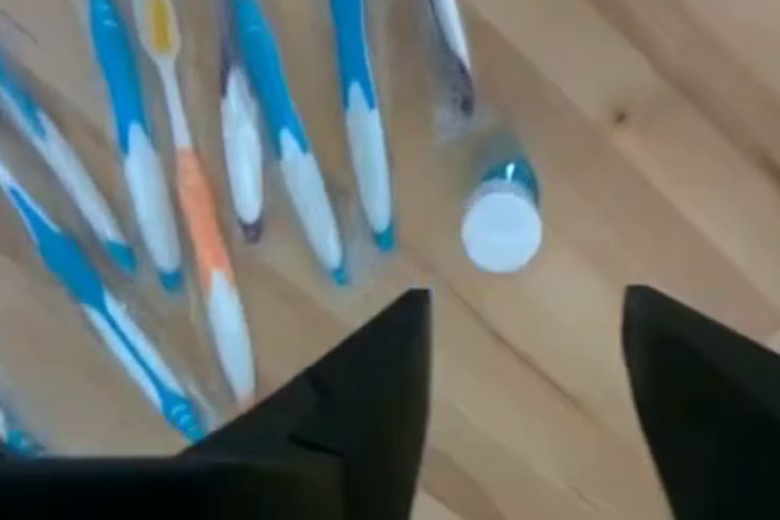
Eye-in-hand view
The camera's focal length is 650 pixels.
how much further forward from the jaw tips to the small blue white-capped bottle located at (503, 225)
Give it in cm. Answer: 6.9 cm.
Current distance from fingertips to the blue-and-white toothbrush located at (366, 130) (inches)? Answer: 6.5 in in a straight line.
